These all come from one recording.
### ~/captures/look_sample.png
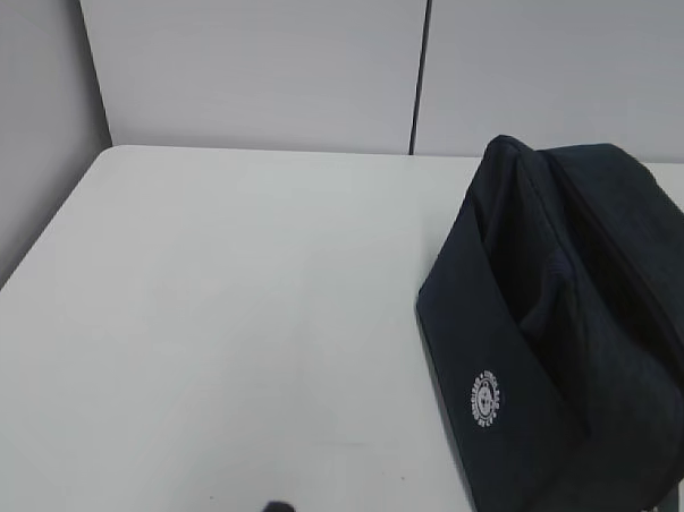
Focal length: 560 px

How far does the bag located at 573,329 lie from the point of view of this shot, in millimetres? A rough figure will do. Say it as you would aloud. Two hundred eighty-eight millimetres.
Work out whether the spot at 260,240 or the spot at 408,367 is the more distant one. The spot at 260,240.
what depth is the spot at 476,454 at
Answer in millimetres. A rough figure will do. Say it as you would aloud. Three hundred fifty-nine millimetres.
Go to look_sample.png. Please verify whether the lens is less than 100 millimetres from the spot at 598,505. No.
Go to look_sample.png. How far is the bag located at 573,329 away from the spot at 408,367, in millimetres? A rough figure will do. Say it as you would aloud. One hundred sixty-eight millimetres.
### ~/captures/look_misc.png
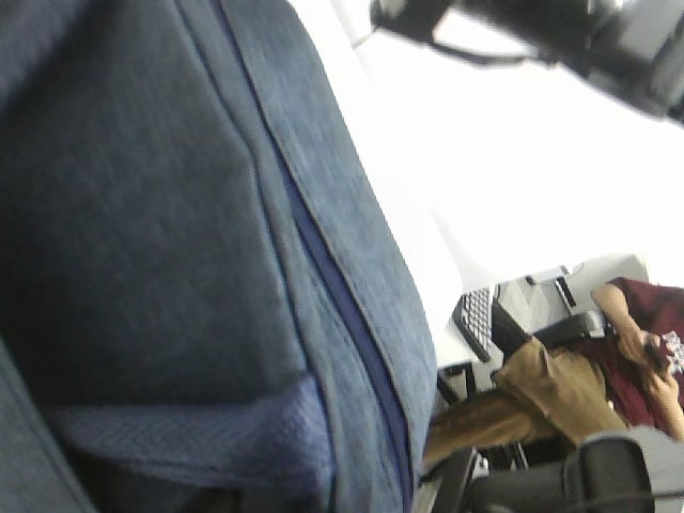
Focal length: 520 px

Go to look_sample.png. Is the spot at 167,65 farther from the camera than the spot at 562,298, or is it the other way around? The spot at 167,65.
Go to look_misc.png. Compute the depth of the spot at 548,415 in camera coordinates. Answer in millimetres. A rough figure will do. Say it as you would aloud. Seven hundred ninety-two millimetres.
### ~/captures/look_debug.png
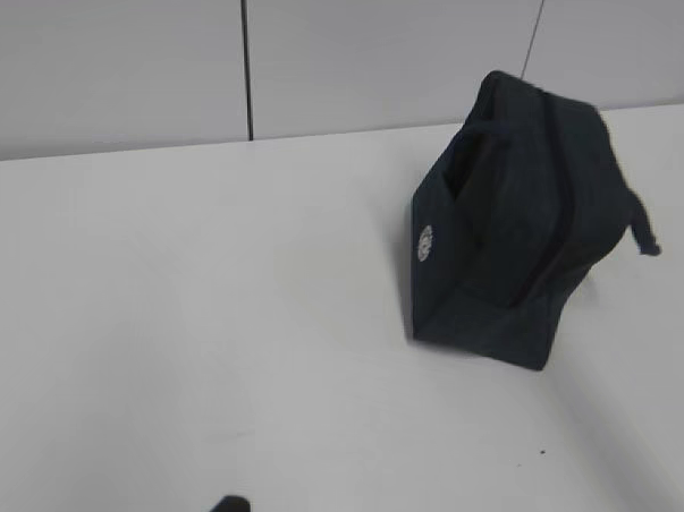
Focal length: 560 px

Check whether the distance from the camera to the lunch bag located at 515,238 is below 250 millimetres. No.
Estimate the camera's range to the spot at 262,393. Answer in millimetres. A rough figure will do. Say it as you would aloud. Three hundred eighty-four millimetres.
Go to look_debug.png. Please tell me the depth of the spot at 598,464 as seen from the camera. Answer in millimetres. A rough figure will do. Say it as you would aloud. Three hundred sixty-three millimetres.
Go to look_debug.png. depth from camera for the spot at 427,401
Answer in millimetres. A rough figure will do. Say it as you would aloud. Three hundred eighty-four millimetres.
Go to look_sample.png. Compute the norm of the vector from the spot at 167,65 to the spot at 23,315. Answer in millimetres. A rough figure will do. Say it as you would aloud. Three hundred six millimetres.
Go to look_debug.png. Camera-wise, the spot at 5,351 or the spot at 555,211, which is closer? The spot at 555,211.
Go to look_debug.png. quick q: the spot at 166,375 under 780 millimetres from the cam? Yes.
